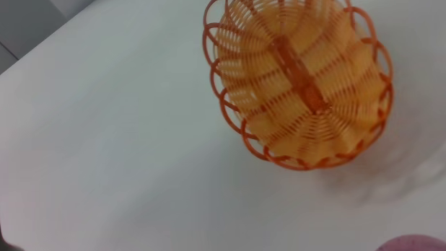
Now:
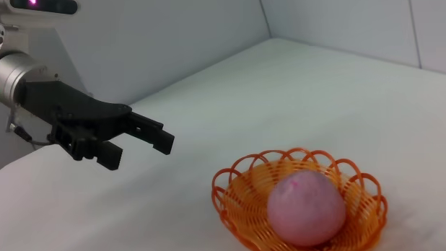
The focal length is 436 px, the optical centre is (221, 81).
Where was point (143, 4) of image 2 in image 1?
out of view
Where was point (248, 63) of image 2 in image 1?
out of view
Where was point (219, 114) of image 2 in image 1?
[180, 0]
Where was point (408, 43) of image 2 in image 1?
out of view
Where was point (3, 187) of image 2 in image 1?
out of view
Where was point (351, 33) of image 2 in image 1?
out of view
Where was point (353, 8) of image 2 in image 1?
out of view
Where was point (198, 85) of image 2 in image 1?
out of view
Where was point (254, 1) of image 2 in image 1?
out of view
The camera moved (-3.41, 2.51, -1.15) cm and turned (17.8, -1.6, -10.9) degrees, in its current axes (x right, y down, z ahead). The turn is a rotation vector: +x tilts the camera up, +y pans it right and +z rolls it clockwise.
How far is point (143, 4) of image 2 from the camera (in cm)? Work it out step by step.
Match in image 1: out of view, so can't triangulate
Depth ≈ 79.7 cm
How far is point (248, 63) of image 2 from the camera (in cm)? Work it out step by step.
Match in image 1: out of view, so can't triangulate
Depth ≈ 82.8 cm
